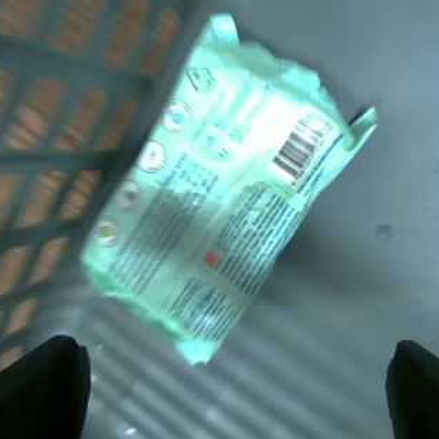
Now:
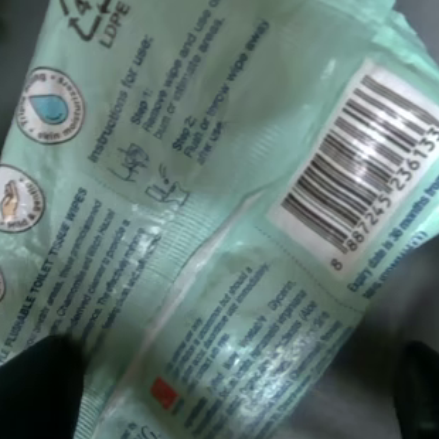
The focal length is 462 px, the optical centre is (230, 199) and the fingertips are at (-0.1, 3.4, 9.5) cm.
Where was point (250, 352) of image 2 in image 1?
[256, 227]
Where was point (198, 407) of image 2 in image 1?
[229, 261]
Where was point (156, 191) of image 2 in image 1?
[219, 155]
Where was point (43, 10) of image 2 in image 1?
[171, 80]
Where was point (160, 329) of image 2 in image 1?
[212, 223]
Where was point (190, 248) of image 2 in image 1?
[231, 183]
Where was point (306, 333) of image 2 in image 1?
[280, 215]
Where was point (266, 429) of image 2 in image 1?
[262, 268]
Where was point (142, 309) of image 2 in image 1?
[205, 214]
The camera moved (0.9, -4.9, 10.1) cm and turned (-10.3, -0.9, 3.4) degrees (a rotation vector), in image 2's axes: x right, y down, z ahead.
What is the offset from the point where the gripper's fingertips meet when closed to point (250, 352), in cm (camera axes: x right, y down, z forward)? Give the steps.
Match in image 1: (256, 227)
Lens distortion: small
With the camera's turn undone = (256, 227) rotated by (10.3, 0.9, -3.4) degrees = (263, 142)
Disparity in y = 142 − 352 = -210 px
Pixels from centre = 142 − 199 = -57 px
Depth = (focal length × move down − pixels from centre × move ahead) ÷ disparity = (462 × (-4.9) − (-57) × 10.1) ÷ (-210) = (-2263.8 − (-575.7)) ÷ (-210) = -1688.1 ÷ (-210) = 8.0 cm
Right of the camera = (x − centre x) × depth ÷ focal length = (250 − 230) × 8.0 ÷ 462 = 0.3 cm
Down from the camera = (y − centre y) × depth ÷ focal length = (352 − 199) × 8.0 ÷ 462 = 2.6 cm
Offset = (right, down, depth) − fingertips = (0.3, 2.6, 8.0) − (-0.1, 3.4, 9.5) = (0.4, -0.8, -1.5) cm
Is that point where the fingertips would close? maybe
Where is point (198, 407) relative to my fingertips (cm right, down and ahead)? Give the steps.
Match in image 1: (229, 261)
Lens distortion: small
With the camera's turn undone = (229, 261) rotated by (10.3, 0.9, -3.4) degrees = (237, 177)
Disparity in y = 177 − 407 = -230 px
Pixels from centre = 177 − 199 = -22 px
Depth = (focal length × move down − pixels from centre × move ahead) ÷ disparity = (462 × (-4.9) − (-22) × 10.1) ÷ (-230) = (-2263.8 − (-222.2)) ÷ (-230) = -2041.6 ÷ (-230) = 8.9 cm
Right of the camera = (x − centre x) × depth ÷ focal length = (198 − 230) × 8.9 ÷ 462 = -0.6 cm
Down from the camera = (y − centre y) × depth ÷ focal length = (407 − 199) × 8.9 ÷ 462 = 4.0 cm
Offset = (right, down, depth) − fingertips = (-0.6, 4.0, 8.9) − (-0.1, 3.4, 9.5) = (-0.5, 0.6, -0.6) cm
Is that point where the fingertips would close? yes
